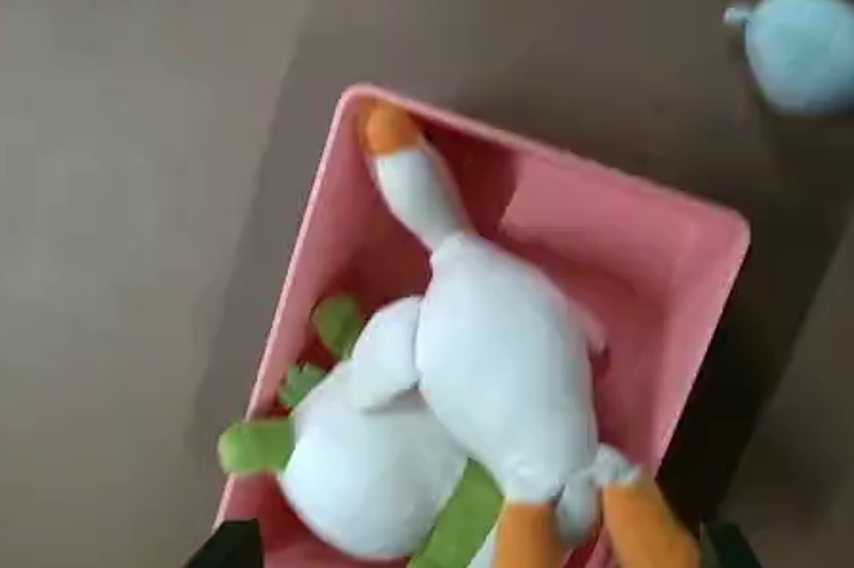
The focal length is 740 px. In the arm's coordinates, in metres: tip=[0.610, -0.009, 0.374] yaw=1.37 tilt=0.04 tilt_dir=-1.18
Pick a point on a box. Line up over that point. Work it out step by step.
Box: at (649, 256)
Where the gripper would land: (528, 300)
Offset right in the image ≈ 0.081 m
Offset up in the image ≈ 0.013 m
Image right, in the arm's axes = (cos(yaw), sin(yaw)) = (cos(1.37), sin(1.37)) = (0.199, 0.980)
Image up, in the arm's axes = (-sin(yaw), cos(yaw)) = (-0.980, 0.199)
Move = offset right × image right + offset up × image up = 0.081 × (0.199, 0.980) + 0.013 × (-0.980, 0.199) = (0.003, 0.082) m
Goal = tip + move = (0.610, -0.009) + (0.003, 0.082) = (0.613, 0.073) m
Length of the move = √(0.003² + 0.082²) = 0.082 m
Already lined up (within 0.02 m)? 0.082 ≥ 0.02, so no
